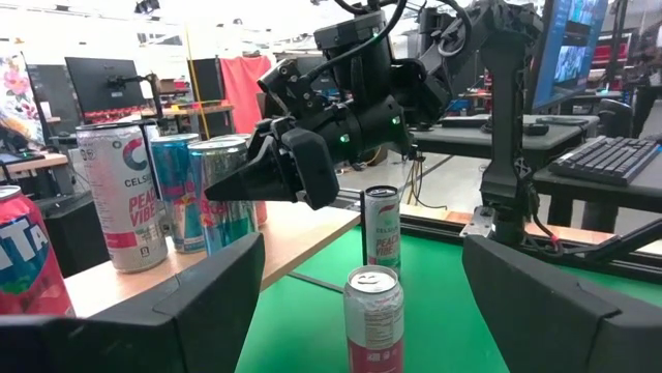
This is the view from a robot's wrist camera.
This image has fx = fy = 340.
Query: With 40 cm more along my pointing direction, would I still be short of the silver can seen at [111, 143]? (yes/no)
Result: No
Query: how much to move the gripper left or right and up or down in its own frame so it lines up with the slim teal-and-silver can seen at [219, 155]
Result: Left by 11.6 cm; down by 2.1 cm
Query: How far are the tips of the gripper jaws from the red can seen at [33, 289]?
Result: 26.7 cm
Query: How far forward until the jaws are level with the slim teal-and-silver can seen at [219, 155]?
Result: 20.4 cm
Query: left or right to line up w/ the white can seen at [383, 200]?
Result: Right
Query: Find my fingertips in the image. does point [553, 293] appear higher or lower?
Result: Lower
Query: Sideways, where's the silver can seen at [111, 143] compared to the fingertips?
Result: Left by 22.6 cm
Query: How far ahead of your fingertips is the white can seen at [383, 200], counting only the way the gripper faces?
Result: 38.7 cm
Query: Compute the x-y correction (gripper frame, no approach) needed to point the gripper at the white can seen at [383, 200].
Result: Right by 6.4 cm; down by 13.8 cm
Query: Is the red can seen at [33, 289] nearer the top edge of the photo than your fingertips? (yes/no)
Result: No
